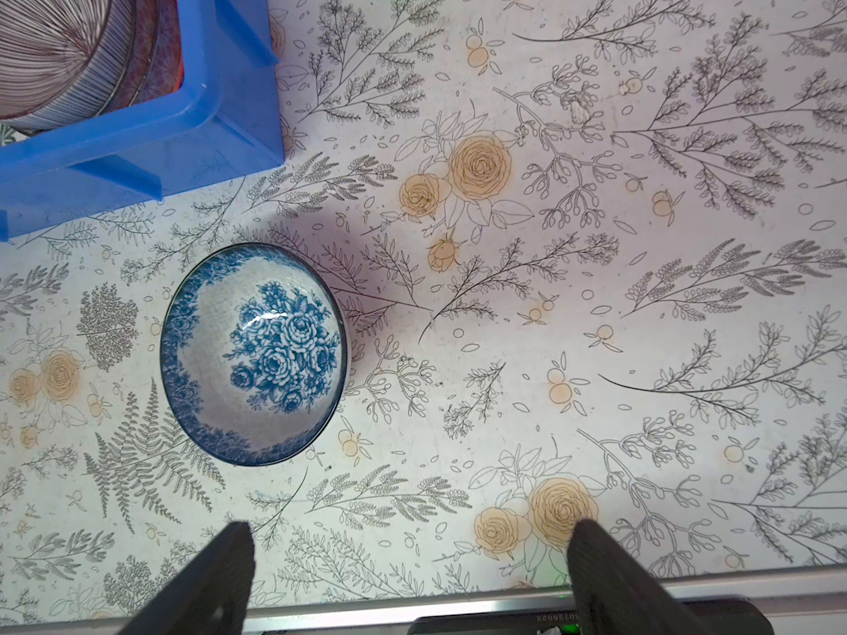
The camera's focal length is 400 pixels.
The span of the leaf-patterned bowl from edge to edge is eleven centimetres.
